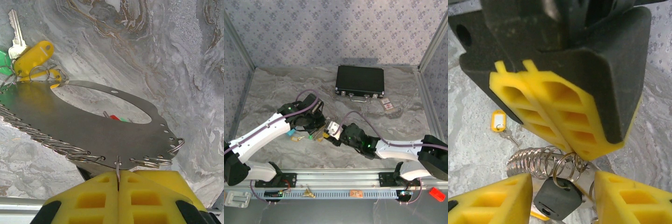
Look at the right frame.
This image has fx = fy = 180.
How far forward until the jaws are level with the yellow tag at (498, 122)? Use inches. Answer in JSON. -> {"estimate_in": 7.5}
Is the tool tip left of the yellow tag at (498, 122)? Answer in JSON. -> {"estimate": false}
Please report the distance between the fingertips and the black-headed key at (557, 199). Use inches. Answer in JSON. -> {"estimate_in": 0.6}
